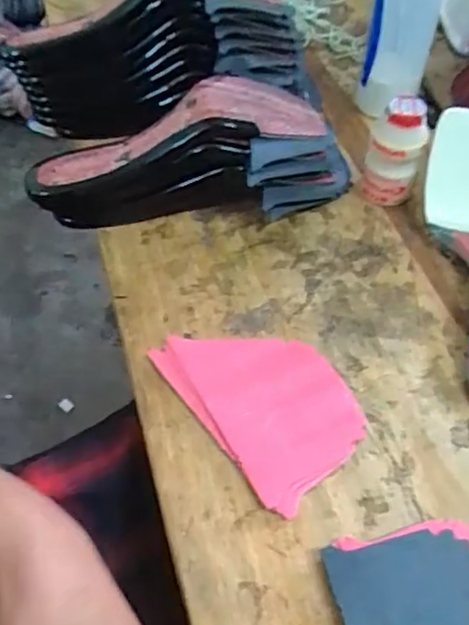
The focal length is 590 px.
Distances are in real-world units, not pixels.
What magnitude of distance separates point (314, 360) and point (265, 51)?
0.945ft

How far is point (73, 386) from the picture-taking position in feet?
3.74

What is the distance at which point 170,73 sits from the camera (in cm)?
50.8

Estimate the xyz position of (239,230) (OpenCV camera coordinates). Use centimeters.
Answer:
(0.4, -6.7, 48.5)

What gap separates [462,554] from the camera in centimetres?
32.0

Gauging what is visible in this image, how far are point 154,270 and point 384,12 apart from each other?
30.1 cm

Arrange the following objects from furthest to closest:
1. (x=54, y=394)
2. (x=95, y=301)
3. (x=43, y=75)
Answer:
(x=95, y=301)
(x=54, y=394)
(x=43, y=75)

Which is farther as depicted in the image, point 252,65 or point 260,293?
point 252,65

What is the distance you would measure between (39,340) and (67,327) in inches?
2.38

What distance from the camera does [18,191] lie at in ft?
4.80

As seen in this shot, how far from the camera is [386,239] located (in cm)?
48.7

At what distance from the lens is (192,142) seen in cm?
44.0

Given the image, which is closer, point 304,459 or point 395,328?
point 304,459

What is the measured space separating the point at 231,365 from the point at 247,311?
0.185 ft

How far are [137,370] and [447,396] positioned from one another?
0.700 ft

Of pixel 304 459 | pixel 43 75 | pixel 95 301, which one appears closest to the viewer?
pixel 304 459

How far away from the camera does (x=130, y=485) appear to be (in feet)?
1.56

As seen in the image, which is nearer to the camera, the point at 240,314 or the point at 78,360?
the point at 240,314

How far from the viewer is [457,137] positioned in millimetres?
466

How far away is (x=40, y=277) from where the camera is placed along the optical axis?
1.33 m

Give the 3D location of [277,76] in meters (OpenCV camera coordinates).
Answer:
(0.039, -0.214, 0.537)

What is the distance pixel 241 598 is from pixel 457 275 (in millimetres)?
295

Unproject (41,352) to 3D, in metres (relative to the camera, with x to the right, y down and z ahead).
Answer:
(-0.388, 0.082, 1.201)
